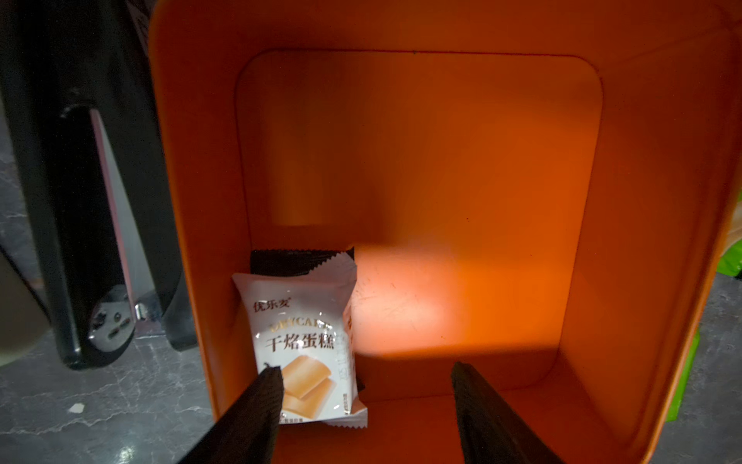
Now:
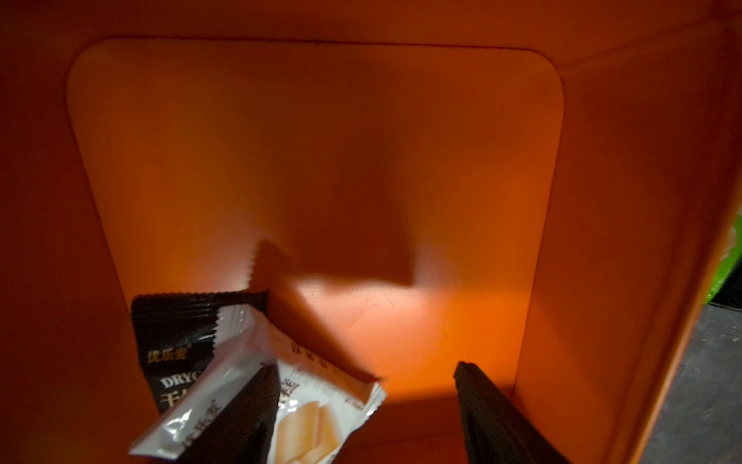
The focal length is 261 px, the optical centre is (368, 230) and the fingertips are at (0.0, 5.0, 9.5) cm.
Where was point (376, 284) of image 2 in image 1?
[440, 251]
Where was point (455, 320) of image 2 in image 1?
[507, 287]
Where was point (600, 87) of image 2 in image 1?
[633, 85]
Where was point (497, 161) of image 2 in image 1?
[546, 152]
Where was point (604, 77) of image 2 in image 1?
[636, 76]
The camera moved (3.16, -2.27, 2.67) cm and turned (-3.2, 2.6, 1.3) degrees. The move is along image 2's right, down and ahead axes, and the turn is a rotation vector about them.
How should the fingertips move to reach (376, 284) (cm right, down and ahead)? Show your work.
In image 1: (440, 251)
Lens distortion: small
Corrected for the turn = (440, 251) rotated by (3.2, -2.6, -1.3) degrees = (428, 235)
Disparity in x = 428 - 376 = 52 px
Pixels from centre = 428 - 368 = 60 px
Depth = (focal length * move right - pixels from centre * move ahead) / disparity = (261 * 3.16 - 60 * 2.67) / 52 = (824.76 - 160.2) / 52 = 664.56 / 52 = 12.8 cm
Right of the camera = (x - centre x) * depth / focal length = (376 - 368) * 12.8 / 261 = 0.4 cm
Down from the camera = (y - centre y) * depth / focal length = (284 - 230) * 12.8 / 261 = 2.6 cm
From the fingertips = (right, down, depth) - fingertips = (0.4, 2.6, 12.8) - (0.0, 5.0, 9.5) = (0.4, -2.4, 3.3) cm
Between the fingers? no
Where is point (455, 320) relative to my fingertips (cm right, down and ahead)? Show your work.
In image 1: (507, 287)
Lens distortion: small
Corrected for the turn = (507, 287) rotated by (3.2, -2.6, -1.3) degrees = (492, 268)
Disparity in y = 268 - 320 = -52 px
Pixels from centre = 268 - 230 = 38 px
Depth = (focal length * move down - pixels from centre * move ahead) / disparity = (261 * (-2.27) - 38 * 2.67) / (-52) = (-592.47 - 101.46) / (-52) = -693.93 / (-52) = 13.3 cm
Right of the camera ≈ 4.4 cm
Down from the camera ≈ 4.3 cm
From the fingertips = (right, down, depth) - fingertips = (4.4, 4.3, 13.3) - (0.0, 5.0, 9.5) = (4.4, -0.7, 3.8) cm
Between the fingers? no
